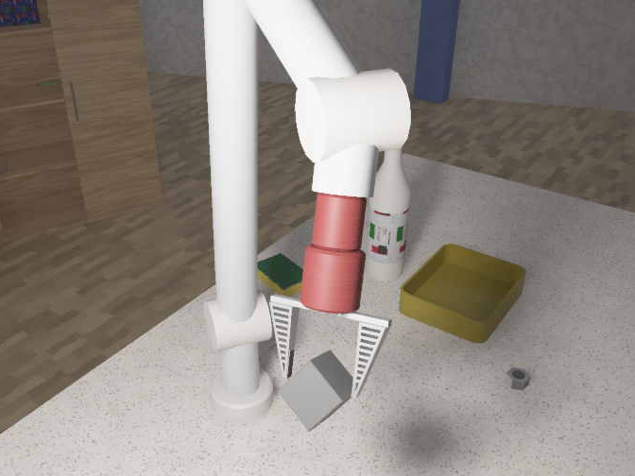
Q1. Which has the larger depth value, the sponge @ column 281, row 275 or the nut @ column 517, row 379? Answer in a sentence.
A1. The sponge lies farther out.

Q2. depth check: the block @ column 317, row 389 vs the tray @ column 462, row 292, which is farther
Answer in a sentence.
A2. It's the tray.

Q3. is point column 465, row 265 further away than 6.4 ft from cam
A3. no

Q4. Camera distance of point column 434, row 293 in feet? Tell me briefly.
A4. Maybe 4.2 ft.

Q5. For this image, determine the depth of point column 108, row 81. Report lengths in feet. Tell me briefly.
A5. Close to 9.0 ft.

